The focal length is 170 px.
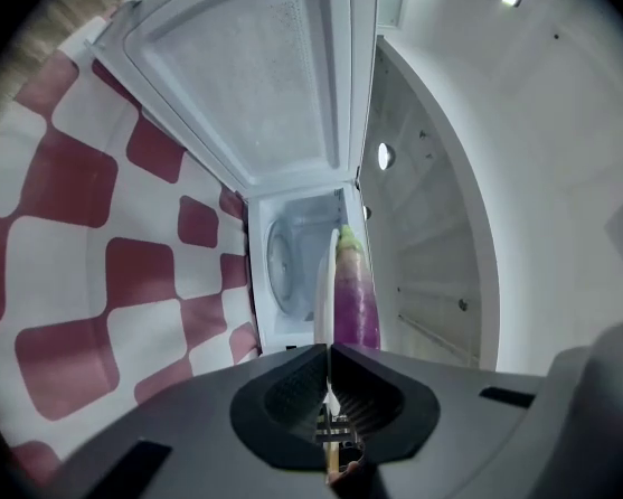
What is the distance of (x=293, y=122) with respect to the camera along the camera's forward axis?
187 mm

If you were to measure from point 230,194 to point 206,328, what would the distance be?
249mm

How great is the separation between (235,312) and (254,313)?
0.229 ft

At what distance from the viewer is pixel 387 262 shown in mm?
4896

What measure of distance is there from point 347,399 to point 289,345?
0.843ft

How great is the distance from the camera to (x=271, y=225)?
38.8 cm

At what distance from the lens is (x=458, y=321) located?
7.327ft

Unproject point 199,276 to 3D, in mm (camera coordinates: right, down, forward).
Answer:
(-160, 37, 217)

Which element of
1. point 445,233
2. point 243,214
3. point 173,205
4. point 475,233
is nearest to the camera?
point 173,205

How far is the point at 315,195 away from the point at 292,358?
0.32 metres

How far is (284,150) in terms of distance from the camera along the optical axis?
0.23m

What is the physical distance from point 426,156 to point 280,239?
147.88 inches

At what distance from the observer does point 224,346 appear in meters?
0.23

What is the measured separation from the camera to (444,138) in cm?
116.1

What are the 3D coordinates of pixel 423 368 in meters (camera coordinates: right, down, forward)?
(0.050, 0.054, 0.057)

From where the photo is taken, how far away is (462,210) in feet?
6.91

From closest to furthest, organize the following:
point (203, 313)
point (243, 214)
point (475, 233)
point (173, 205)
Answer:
point (173, 205), point (203, 313), point (243, 214), point (475, 233)

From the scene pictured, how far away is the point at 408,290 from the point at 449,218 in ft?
7.88

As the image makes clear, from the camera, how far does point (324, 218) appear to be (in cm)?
55.4

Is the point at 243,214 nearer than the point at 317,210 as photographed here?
Yes

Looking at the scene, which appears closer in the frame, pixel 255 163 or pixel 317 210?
pixel 255 163

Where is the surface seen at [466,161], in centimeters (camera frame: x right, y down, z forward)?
(125.9, -74.9, 98.9)

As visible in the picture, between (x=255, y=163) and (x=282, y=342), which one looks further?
(x=282, y=342)
